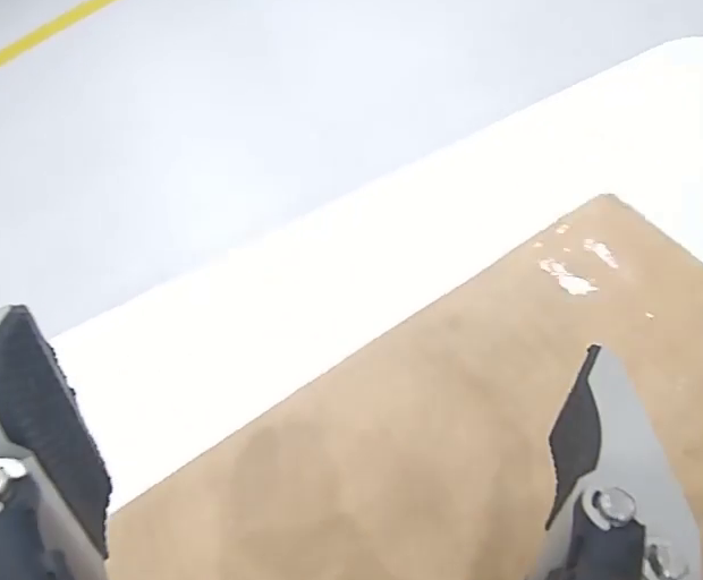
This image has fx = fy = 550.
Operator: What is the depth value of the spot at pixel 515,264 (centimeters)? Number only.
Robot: 19.3
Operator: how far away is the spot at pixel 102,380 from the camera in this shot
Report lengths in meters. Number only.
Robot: 0.399
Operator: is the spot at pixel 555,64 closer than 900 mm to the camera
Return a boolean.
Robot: false
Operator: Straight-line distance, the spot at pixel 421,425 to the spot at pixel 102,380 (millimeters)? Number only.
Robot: 312
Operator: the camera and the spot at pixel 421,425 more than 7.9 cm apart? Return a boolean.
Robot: true
